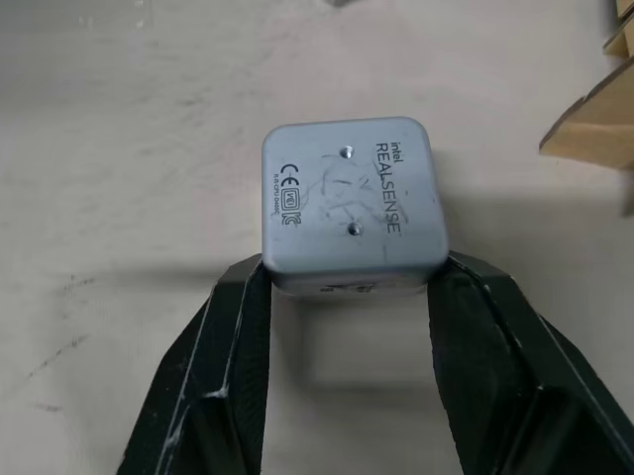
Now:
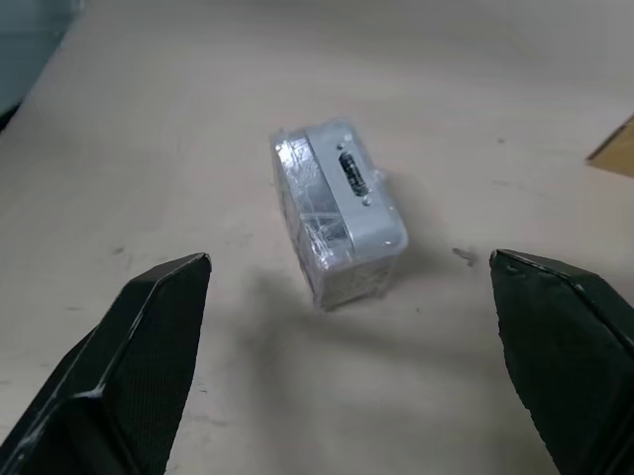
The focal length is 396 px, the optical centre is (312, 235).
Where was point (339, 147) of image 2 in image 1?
moved
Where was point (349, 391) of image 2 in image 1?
[362, 49]
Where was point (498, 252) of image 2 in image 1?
on the gripper
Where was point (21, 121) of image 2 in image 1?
out of view
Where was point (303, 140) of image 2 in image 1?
moved
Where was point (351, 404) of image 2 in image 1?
[366, 56]
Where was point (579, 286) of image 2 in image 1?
on the gripper
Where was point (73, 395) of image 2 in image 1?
on the gripper
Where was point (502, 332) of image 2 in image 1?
on the gripper
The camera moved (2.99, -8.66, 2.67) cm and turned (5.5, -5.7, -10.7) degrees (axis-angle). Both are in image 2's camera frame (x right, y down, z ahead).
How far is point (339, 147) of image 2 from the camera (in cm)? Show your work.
Match in image 1: it moved, so can't triangulate
Depth by eye: about 10.6 cm
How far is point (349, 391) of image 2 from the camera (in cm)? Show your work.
Match in image 1: (362, 49)
Lens distortion: small
With the camera's turn undone = (362, 49) rotated by (-5.5, 5.7, 10.7) degrees = (430, 106)
Shift in y = 106 - 391 = -285 px
Pixels from centre = 106 - 235 = -129 px
Depth = (focal length * move down - pixels from centre * move ahead) / shift = (396 * (-8.66) - (-129) * 2.67) / (-285) = (-3429.36 - (-344.43)) / (-285) = -3084.93 / (-285) = 10.8 cm
